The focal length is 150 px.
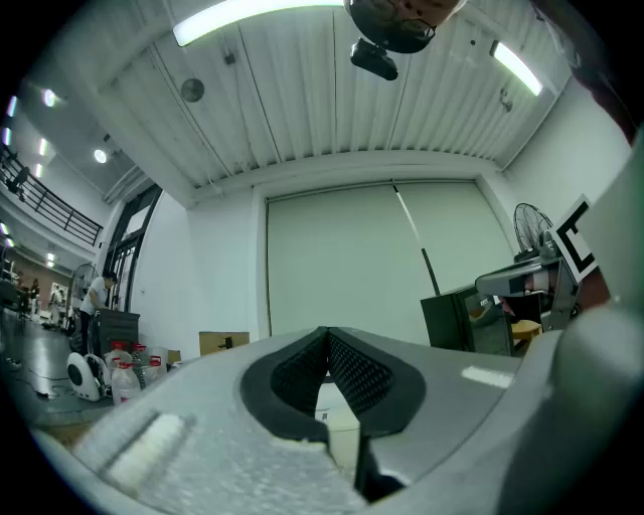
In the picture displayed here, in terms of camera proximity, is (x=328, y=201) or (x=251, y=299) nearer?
(x=251, y=299)

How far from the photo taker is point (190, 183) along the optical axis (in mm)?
1673

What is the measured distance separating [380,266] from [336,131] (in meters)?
1.611

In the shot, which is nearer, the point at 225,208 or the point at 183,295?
the point at 183,295

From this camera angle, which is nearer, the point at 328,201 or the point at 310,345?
the point at 310,345

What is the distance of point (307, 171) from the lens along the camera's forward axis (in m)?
1.720

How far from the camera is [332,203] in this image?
1.827 metres

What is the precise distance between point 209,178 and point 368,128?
7.153 feet

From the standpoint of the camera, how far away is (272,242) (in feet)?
5.526

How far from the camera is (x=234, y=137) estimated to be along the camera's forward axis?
4.330 ft

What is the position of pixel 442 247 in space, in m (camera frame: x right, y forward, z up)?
(1.373, 1.505, 0.074)

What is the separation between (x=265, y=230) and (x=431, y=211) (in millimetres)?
2102

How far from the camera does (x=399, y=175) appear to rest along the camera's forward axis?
1.841m

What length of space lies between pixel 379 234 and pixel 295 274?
39.86 inches

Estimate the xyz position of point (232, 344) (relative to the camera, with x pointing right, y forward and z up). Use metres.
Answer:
(-0.797, 1.104, -0.793)

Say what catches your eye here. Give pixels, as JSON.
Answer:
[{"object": "bin", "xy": [336, 410]}]

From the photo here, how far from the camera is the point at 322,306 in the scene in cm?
139.7

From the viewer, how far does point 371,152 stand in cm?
175.9
